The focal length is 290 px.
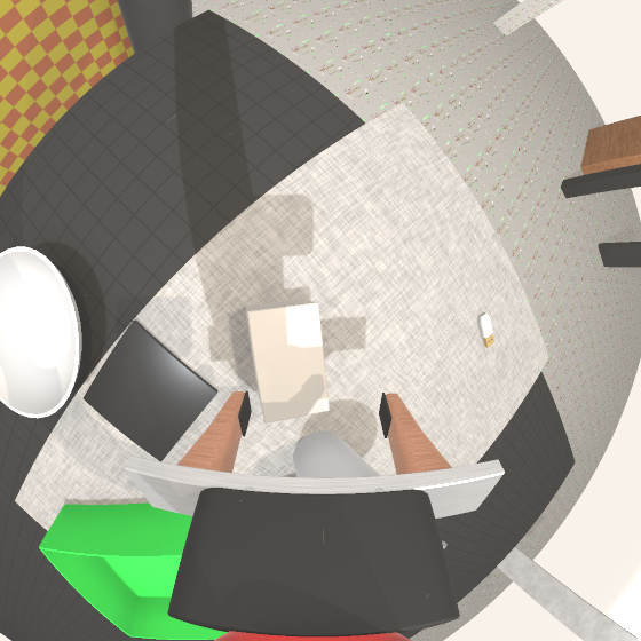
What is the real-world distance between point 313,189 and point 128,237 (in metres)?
0.144

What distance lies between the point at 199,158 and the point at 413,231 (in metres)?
0.185

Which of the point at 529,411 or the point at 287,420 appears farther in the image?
the point at 529,411

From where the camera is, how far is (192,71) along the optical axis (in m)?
0.165

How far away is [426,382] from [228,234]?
8.38 inches

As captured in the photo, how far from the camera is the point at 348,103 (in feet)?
2.960

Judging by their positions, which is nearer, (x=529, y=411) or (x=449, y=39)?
(x=529, y=411)

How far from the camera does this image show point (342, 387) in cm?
23.1

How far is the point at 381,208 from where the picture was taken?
0.735ft

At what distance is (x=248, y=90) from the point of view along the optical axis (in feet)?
0.598

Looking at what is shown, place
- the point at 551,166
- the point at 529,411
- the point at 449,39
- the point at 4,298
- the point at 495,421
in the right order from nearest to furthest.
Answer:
the point at 4,298, the point at 495,421, the point at 529,411, the point at 449,39, the point at 551,166

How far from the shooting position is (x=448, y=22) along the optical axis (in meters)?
0.992

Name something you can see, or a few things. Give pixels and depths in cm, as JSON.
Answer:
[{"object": "plug", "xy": [485, 329], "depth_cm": 26.2}, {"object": "bowl", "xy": [37, 334], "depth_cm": 15.1}, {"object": "block", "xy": [287, 358], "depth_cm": 16.2}, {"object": "tile", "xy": [148, 392], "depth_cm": 18.2}]

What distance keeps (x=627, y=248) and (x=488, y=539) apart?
251.1cm

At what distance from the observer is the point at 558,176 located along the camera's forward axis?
52.22 inches

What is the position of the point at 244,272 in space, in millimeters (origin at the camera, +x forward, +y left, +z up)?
(200, 54, 34)

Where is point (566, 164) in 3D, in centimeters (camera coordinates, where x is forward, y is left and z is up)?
(136.4, -181.3, 115.4)

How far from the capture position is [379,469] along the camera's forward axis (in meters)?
0.252
